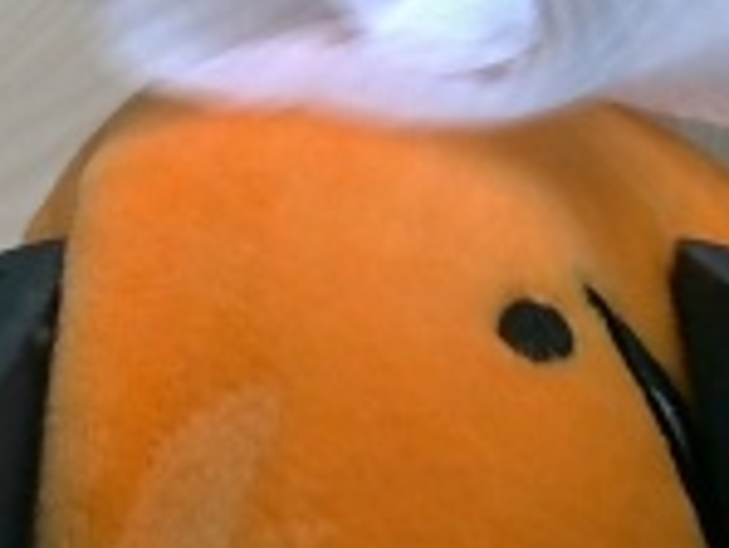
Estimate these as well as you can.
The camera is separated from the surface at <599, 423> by 0.083 m.
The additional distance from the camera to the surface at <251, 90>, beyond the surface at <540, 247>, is 0.027 m.
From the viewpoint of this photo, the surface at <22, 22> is 0.333 m away.
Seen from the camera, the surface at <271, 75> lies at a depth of 0.118 m.
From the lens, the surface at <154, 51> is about 0.118 m away.
